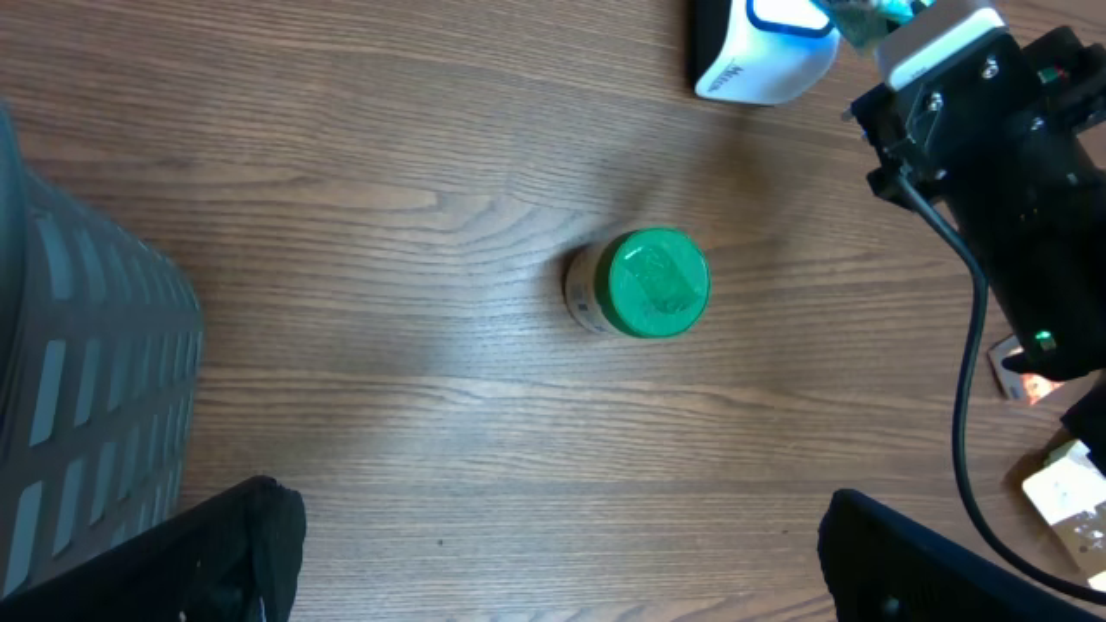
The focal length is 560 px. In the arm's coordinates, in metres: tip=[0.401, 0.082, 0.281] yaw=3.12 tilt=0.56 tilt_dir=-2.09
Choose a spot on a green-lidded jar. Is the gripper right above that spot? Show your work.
Green-lidded jar: at (640, 275)
Spot straight below the gripper: (427, 373)
Gap right in the picture: about 0.112 m
Gap up in the picture: about 0.061 m
Picture right, in the arm's axes = (cos(yaw), sin(yaw)) = (cos(3.12), sin(3.12)) = (-1.000, 0.022)
Picture up, in the arm's axes = (-sin(yaw), cos(yaw)) = (-0.022, -1.000)
Move = gap right * picture right + gap up * picture up = 0.112 * (-1.000, 0.022) + 0.061 * (-0.022, -1.000) = (-0.113, -0.059) m
Goal = tip + move = (0.401, 0.082) + (-0.113, -0.059) = (0.288, 0.023) m
Length of the move = sqrt((-0.113)^2 + (-0.059)^2) = 0.127 m
Lined up (within 0.02 m)? 0.127 >= 0.02, so no
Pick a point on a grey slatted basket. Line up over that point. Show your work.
Grey slatted basket: at (101, 320)
Spot straight below the gripper: (427, 373)
Gap right in the picture: about -0.114 m
Gap up in the picture: about 0.033 m
Picture right, in the arm's axes = (cos(yaw), sin(yaw)) = (cos(3.12), sin(3.12)) = (-1.000, 0.022)
Picture up, in the arm's axes = (-sin(yaw), cos(yaw)) = (-0.022, -1.000)
Move = gap right * picture right + gap up * picture up = -0.114 * (-1.000, 0.022) + 0.033 * (-0.022, -1.000) = (0.113, -0.036) m
Goal = tip + move = (0.401, 0.082) + (0.113, -0.036) = (0.514, 0.046) m
Length of the move = sqrt(0.113^2 + (-0.036)^2) = 0.119 m
Already lined up (within 0.02 m)? 0.119 >= 0.02, so no
